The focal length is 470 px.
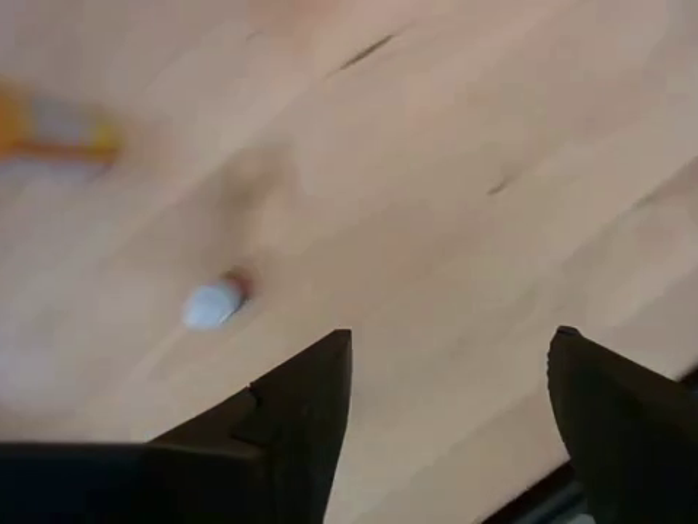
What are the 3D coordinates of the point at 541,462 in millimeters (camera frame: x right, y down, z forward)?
(109, 113, 254)

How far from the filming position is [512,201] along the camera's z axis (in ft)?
0.759

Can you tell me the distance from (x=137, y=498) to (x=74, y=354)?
0.248 metres

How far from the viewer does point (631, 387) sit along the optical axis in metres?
0.068

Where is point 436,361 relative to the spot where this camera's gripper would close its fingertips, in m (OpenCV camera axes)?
(0.027, 0.033, 0.138)

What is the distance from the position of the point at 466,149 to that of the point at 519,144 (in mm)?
27

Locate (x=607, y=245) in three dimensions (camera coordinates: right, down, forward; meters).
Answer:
(0.134, -0.009, 0.233)

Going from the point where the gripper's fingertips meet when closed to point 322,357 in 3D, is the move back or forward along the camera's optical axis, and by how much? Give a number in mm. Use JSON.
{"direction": "back", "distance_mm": 23}

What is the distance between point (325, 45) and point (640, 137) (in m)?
0.162

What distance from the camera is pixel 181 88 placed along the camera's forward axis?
22.9 cm

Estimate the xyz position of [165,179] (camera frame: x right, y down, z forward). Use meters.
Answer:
(-0.088, -0.040, 0.235)

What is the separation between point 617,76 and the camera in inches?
8.64

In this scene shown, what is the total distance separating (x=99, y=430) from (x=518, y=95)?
0.900 feet

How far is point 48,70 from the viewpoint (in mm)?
230

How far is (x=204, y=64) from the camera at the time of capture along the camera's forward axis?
22.7cm

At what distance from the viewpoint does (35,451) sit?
37 mm

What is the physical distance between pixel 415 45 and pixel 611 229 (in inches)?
5.31

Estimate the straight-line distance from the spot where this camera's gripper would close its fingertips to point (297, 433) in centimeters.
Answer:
5.0

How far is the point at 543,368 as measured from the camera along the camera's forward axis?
3.28 inches

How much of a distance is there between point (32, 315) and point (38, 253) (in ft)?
0.103

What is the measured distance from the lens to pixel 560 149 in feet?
0.742

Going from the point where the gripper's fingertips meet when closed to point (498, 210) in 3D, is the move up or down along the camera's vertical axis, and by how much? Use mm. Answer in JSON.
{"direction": "up", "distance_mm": 46}
